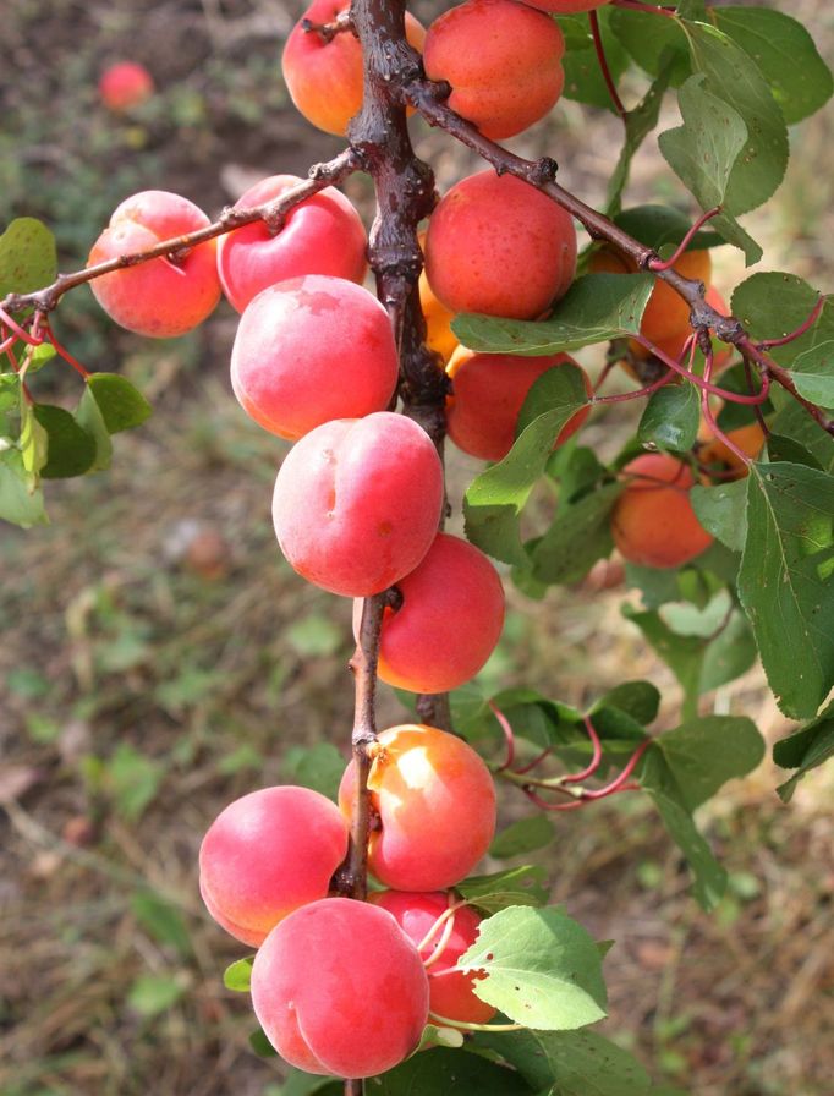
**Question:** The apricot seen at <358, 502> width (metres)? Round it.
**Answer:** 0.04

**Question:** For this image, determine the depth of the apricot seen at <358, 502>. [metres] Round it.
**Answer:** 0.48

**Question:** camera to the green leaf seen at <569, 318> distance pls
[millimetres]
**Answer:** 525

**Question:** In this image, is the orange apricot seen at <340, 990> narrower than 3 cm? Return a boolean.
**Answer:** False

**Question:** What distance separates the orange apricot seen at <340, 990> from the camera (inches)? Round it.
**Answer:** 18

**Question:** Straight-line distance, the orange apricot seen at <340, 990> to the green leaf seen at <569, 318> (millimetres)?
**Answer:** 199

